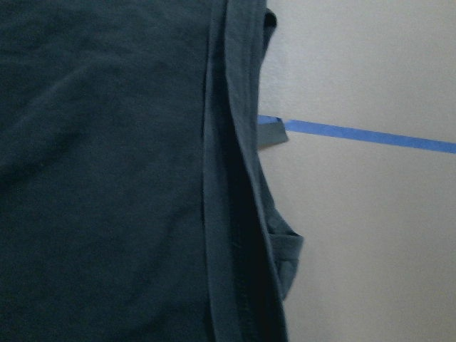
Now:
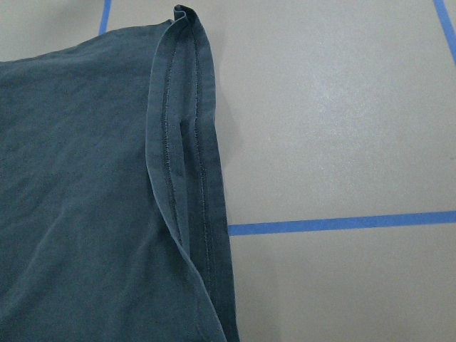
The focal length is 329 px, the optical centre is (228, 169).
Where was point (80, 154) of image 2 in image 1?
[117, 1]
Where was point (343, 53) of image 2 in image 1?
out of view
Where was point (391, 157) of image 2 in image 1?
out of view
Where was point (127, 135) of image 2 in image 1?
[186, 1]
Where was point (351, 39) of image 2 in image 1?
out of view
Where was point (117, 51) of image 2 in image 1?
out of view
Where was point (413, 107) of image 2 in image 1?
out of view
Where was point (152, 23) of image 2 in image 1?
out of view
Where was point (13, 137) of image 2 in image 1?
out of view
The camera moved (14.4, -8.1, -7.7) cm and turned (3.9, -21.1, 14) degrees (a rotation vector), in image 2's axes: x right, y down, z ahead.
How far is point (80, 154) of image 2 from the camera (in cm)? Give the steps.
Same point in image 1: (117, 1)
Lens distortion: small
Without the rotation = (117, 1) rotated by (-3.9, 21.1, -14) degrees = (212, 53)
Disparity in x = 212 − 80 = 132 px
Pixels from centre = 212 − 228 = -16 px
Depth = (focal length × move right − pixels from centre × move ahead) / disparity = (329 × 14.4 − (-16) × (-7.7)) / 132 = (4737.6 − 123.2) / 132 = 4614.4 / 132 = 35.0 cm
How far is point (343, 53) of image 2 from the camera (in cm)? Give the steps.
Same point in image 1: out of view, so can't triangulate
Estimated depth ≈ 35.3 cm
